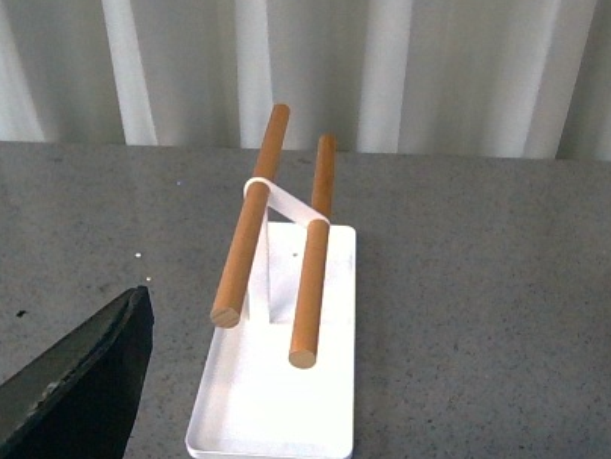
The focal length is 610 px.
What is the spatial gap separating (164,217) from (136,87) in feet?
0.55

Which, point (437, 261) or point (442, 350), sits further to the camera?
point (437, 261)

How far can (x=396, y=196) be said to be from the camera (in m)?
0.65

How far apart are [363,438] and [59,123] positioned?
0.54 meters

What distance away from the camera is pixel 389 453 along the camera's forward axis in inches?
15.77

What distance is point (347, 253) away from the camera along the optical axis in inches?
22.10

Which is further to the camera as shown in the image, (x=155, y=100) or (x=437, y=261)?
(x=155, y=100)

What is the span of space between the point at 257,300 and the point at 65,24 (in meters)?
0.42

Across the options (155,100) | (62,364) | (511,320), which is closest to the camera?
(62,364)

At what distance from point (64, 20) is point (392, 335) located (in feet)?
1.66

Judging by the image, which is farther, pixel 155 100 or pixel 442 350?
pixel 155 100

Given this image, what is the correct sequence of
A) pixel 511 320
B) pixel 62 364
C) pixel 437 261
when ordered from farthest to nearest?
pixel 437 261 → pixel 511 320 → pixel 62 364

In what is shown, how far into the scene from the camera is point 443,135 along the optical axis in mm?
733

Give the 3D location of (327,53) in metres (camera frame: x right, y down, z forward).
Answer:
(0.025, -0.198, 0.669)

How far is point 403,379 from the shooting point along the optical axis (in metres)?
0.45

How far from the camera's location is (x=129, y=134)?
0.73m

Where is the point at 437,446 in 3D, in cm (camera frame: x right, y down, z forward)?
(8.8, 14.2, 40.4)

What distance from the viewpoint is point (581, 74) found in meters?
0.68

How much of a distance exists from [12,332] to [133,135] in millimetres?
309

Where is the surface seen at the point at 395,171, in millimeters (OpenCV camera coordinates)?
(104, -67, 690)

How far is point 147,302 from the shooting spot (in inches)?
3.98

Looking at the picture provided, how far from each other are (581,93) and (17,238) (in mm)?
635

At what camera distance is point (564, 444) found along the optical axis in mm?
406
